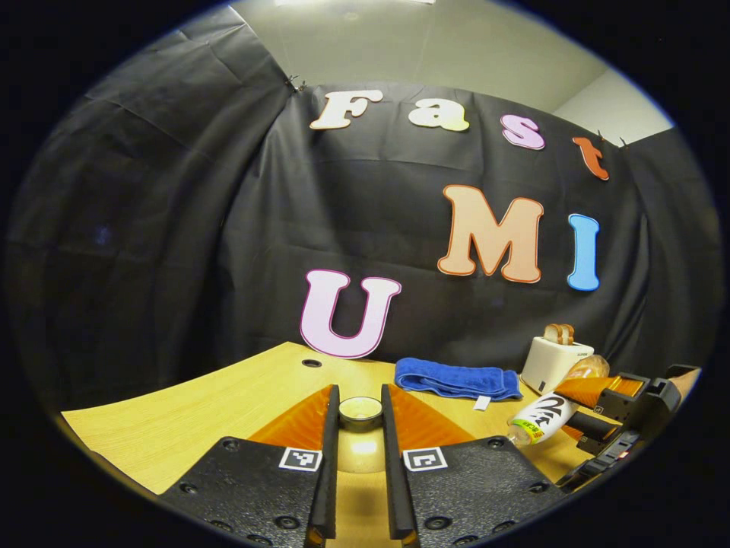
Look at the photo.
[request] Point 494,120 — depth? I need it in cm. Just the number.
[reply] 70.1
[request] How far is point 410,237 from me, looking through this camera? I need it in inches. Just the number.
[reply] 27.9
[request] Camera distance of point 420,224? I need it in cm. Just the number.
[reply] 70.6
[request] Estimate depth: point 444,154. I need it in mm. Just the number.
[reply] 722
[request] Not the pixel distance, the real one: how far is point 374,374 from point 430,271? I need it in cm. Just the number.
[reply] 35.6
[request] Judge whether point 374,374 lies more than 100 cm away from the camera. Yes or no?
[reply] no
